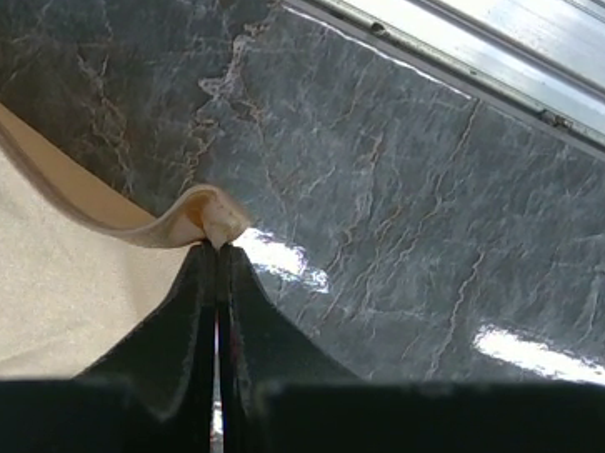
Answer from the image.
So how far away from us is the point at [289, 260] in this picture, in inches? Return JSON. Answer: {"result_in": 7.8}
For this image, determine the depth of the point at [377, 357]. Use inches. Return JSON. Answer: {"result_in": 8.7}
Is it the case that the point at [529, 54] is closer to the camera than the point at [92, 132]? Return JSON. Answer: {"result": false}
